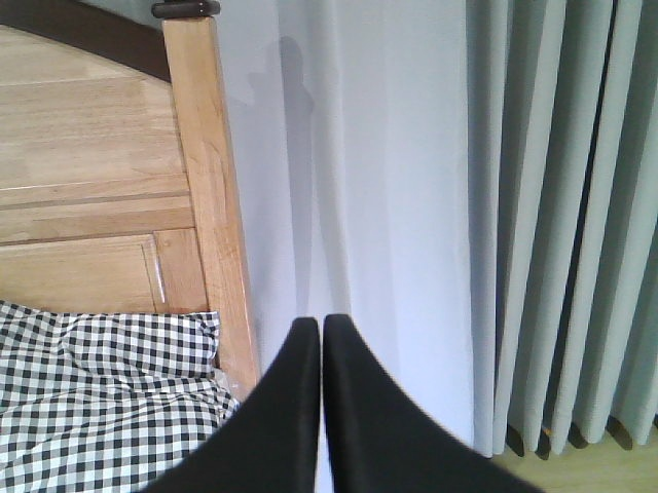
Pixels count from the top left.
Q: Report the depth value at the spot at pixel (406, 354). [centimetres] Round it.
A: ~95cm.
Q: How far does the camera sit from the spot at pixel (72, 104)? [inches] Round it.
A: ~28in.
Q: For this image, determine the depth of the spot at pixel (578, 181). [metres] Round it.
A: ~0.97m.
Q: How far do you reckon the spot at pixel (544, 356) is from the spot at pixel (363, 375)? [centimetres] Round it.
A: ~118cm.
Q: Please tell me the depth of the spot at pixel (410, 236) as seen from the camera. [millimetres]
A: ~897mm.
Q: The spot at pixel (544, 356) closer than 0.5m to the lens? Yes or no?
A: No.
